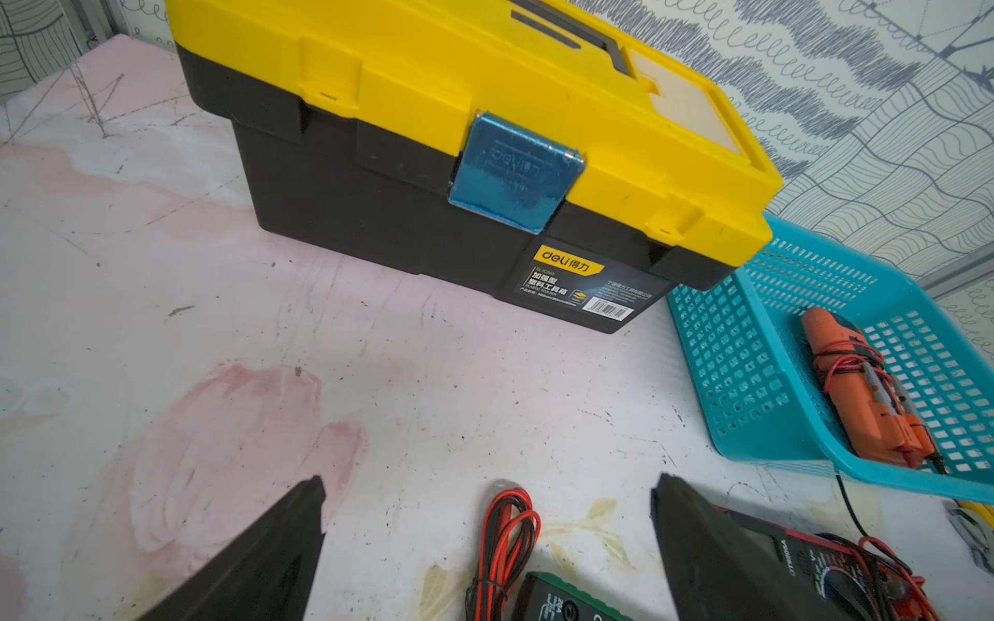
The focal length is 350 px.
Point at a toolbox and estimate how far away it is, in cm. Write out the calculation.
Pixel: (484, 145)
Edge pixels: (177, 43), (764, 220)
Apparent span = sqrt((764 - 177)**2 + (220 - 43)**2) = 613 px
True span ~ 33.7 cm
Distance = focal length * true span / apparent span = 350 * 33.7 / 613 = 19.2 cm
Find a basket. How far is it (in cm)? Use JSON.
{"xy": [771, 417], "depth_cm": 26.1}
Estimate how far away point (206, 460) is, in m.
0.192
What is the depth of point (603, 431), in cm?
28.8
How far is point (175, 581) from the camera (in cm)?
16.4
